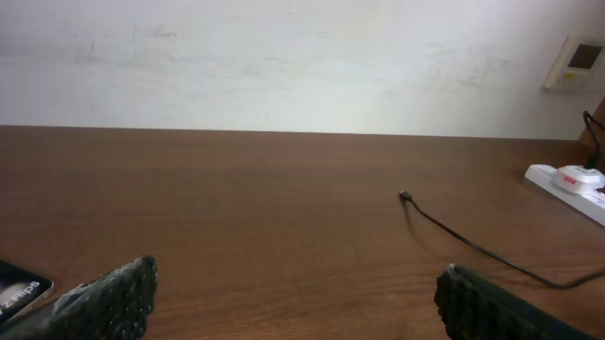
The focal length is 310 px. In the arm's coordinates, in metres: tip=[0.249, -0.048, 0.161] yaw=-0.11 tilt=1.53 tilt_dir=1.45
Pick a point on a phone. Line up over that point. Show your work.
Phone: pixel (25, 288)
Where the gripper would land: below the picture
Gap right in the picture ≈ -0.216 m
Gap up in the picture ≈ 0.111 m
Picture right, in the arm's axes = (cos(yaw), sin(yaw)) = (cos(-0.11), sin(-0.11)) = (0.994, -0.110)
Picture up, in the arm's axes = (-sin(yaw), cos(yaw)) = (0.110, 0.994)
Move = gap right × picture right + gap up × picture up = -0.216 × (0.994, -0.110) + 0.111 × (0.110, 0.994) = (-0.202, 0.134) m
New position = tip + move = (0.249, -0.048) + (-0.202, 0.134) = (0.047, 0.086) m
Distance to move = √((-0.202)² + 0.134²) = 0.242 m
Lined up already (within 0.02 m)? 0.242 ≥ 0.02, so no
